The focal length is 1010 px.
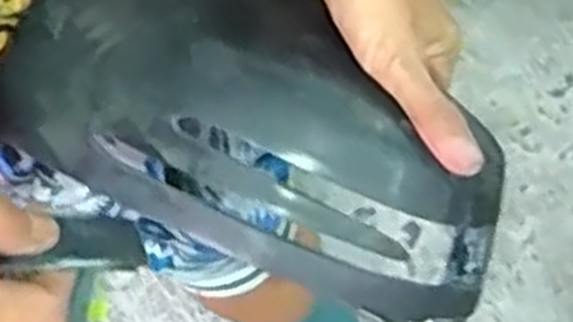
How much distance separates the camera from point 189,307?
4.099 feet

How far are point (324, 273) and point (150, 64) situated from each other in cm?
12.2

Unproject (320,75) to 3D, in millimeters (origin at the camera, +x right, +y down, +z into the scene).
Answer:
(15, -39, 455)

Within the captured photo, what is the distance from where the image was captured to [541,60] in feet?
4.481

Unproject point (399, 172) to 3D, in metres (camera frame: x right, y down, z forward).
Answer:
(0.050, 0.005, 0.451)

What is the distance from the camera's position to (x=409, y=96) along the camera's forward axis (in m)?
0.448

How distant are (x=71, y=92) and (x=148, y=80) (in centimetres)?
3.7

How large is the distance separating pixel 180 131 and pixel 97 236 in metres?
0.062

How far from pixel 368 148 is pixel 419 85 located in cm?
3.6

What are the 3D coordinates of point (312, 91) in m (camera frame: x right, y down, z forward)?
(0.012, -0.031, 0.452)

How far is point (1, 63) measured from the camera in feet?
1.528

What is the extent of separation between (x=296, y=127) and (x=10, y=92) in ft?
0.439

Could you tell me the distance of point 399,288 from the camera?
1.529 feet

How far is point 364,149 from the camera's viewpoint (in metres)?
0.448

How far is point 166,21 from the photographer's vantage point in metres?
0.449

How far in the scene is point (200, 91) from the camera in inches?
17.40

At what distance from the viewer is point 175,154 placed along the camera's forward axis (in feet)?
1.462
